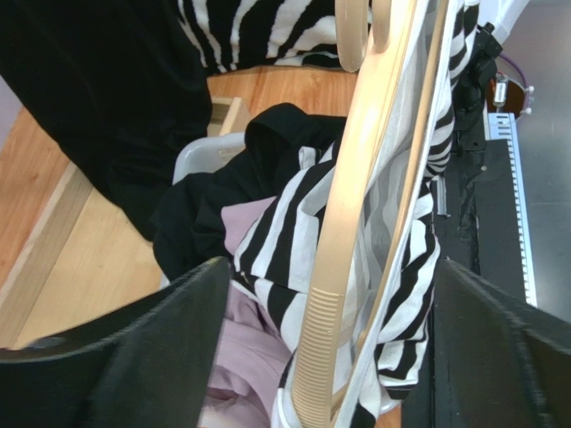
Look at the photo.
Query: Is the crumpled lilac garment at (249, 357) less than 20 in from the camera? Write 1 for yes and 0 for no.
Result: 1
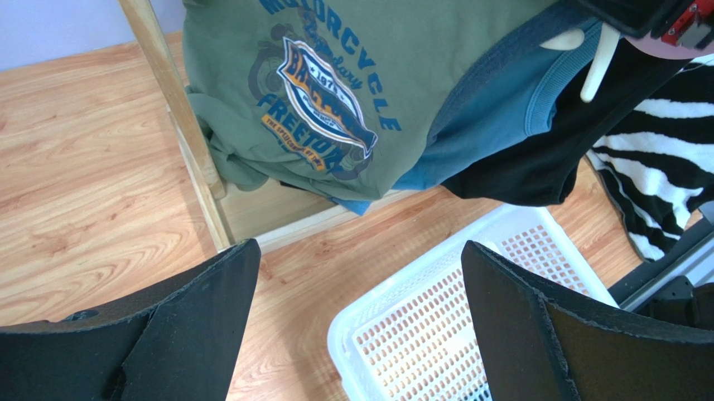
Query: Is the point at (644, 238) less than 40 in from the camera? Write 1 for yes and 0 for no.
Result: 1
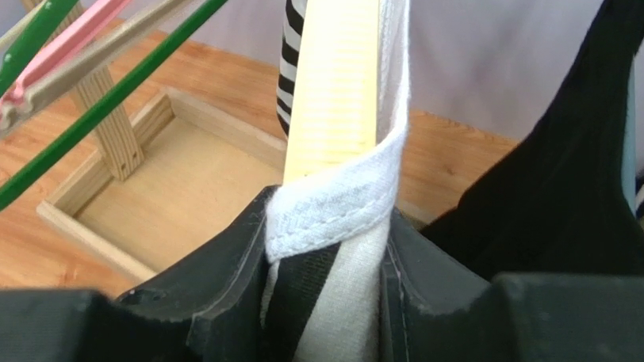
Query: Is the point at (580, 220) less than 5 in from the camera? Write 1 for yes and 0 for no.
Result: 0
